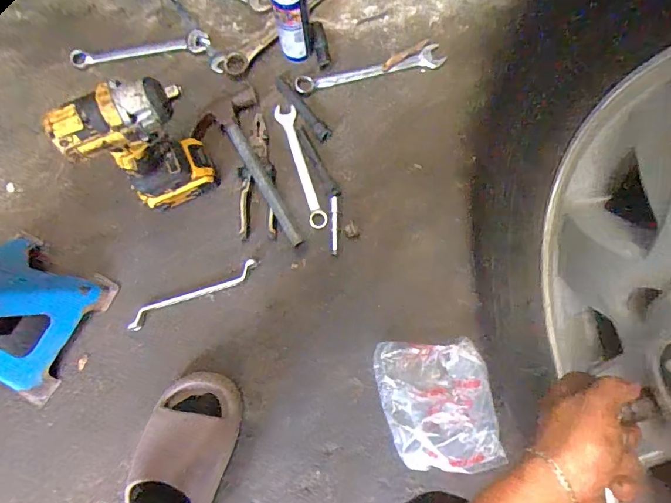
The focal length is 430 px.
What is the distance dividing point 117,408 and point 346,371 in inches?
14.63

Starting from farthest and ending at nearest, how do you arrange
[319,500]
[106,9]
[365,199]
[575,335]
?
[106,9] → [365,199] → [319,500] → [575,335]

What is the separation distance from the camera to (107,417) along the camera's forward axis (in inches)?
26.46

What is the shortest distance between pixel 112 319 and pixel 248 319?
20.3 cm

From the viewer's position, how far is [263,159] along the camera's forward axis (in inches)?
26.78

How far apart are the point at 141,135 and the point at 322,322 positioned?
1.171 ft

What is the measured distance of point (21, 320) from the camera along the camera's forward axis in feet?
1.94

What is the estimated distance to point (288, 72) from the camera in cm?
71.7

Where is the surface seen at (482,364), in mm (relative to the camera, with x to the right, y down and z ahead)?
(208, 161, 606)

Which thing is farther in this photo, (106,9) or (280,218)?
(106,9)

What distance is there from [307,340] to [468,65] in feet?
1.73

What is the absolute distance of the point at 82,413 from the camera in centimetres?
65.2

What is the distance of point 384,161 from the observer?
70.1cm

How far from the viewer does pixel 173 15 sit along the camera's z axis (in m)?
0.76

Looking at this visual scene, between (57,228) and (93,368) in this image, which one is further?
(57,228)

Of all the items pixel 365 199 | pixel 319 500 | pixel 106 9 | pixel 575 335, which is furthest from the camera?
pixel 106 9

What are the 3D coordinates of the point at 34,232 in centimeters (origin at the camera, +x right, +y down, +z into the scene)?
(-47.8, -3.0, 68.0)

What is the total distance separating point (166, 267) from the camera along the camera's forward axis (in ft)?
2.36

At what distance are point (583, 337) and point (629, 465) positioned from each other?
0.17 meters

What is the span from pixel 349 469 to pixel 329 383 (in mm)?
119

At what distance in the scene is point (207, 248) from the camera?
2.464 ft

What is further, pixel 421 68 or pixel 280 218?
pixel 421 68

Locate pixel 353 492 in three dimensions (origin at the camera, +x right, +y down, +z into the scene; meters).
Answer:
(0.025, 0.332, 0.590)
